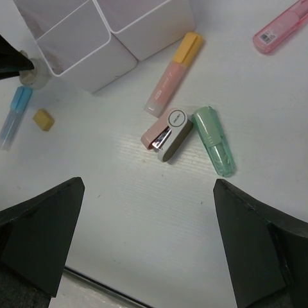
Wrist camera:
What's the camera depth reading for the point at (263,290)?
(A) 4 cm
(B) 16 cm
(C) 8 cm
(C) 8 cm
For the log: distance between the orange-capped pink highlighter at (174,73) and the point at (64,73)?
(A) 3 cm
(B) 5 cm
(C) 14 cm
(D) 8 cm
(C) 14 cm
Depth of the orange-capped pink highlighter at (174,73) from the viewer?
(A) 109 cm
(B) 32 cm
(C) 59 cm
(B) 32 cm
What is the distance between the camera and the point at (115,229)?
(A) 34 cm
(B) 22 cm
(A) 34 cm
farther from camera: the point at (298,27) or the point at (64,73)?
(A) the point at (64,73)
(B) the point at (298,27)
(A) the point at (64,73)
